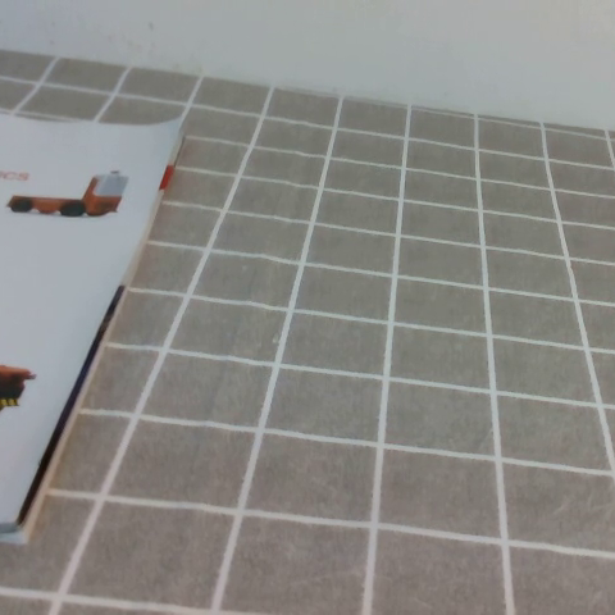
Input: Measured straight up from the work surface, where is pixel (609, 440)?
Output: Pixel (609, 440) is 0.0 inches above the work surface.
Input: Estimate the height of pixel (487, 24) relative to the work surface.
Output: Relative to the work surface, the height of pixel (487, 24) is 2.5 inches.
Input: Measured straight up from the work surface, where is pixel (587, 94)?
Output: Pixel (587, 94) is 1.0 inches above the work surface.
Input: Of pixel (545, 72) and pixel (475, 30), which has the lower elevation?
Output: The one that's lower is pixel (545, 72).
